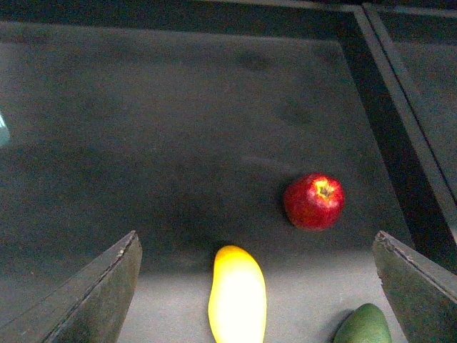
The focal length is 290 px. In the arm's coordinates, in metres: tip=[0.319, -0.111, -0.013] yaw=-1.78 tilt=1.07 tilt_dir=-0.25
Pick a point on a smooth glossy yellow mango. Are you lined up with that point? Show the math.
Smooth glossy yellow mango: at (237, 296)
Where the gripper would land if lowered vertically: (217, 308)
Offset right in the image ≈ 0.020 m
Offset up in the image ≈ 0.012 m
Image right, in the arm's axes = (cos(yaw), sin(yaw)) = (cos(-1.78), sin(-1.78)) = (-0.208, -0.978)
Image up, in the arm's axes = (-sin(yaw), cos(yaw)) = (0.978, -0.208)
Move = offset right × image right + offset up × image up = 0.020 × (-0.208, -0.978) + 0.012 × (0.978, -0.208) = (0.008, -0.022) m
Target = tip + move = (0.319, -0.111) + (0.008, -0.022) = (0.327, -0.133) m
Length of the move = √(0.008² + (-0.022)²) = 0.023 m
Lined up (within 0.02 m)? 0.023 ≥ 0.02, so no
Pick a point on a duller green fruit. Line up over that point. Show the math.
Duller green fruit: at (364, 325)
Where the gripper would land if lowered vertically: (217, 308)
Offset right in the image ≈ 0.159 m
Offset up in the image ≈ -0.012 m
Image right, in the arm's axes = (cos(yaw), sin(yaw)) = (cos(-1.78), sin(-1.78)) = (-0.208, -0.978)
Image up, in the arm's axes = (-sin(yaw), cos(yaw)) = (0.978, -0.208)
Move = offset right × image right + offset up × image up = 0.159 × (-0.208, -0.978) + (-0.012) × (0.978, -0.208) = (-0.045, -0.153) m
Target = tip + move = (0.319, -0.111) + (-0.045, -0.153) = (0.274, -0.264) m
Length of the move = √((-0.045)² + (-0.153)²) = 0.159 m
Lined up before the move (within 0.02 m)? 0.159 ≥ 0.02, so no
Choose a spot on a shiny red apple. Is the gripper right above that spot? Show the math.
Shiny red apple: at (314, 202)
Where the gripper would land if lowered vertically: (217, 308)
Offset right in the image ≈ 0.108 m
Offset up in the image ≈ 0.113 m
Image right, in the arm's axes = (cos(yaw), sin(yaw)) = (cos(-1.78), sin(-1.78)) = (-0.208, -0.978)
Image up, in the arm's axes = (-sin(yaw), cos(yaw)) = (0.978, -0.208)
Move = offset right × image right + offset up × image up = 0.108 × (-0.208, -0.978) + 0.113 × (0.978, -0.208) = (0.088, -0.129) m
Target = tip + move = (0.319, -0.111) + (0.088, -0.129) = (0.407, -0.240) m
Length of the move = √(0.088² + (-0.129)²) = 0.156 m
Lined up (within 0.02 m)? 0.156 ≥ 0.02, so no
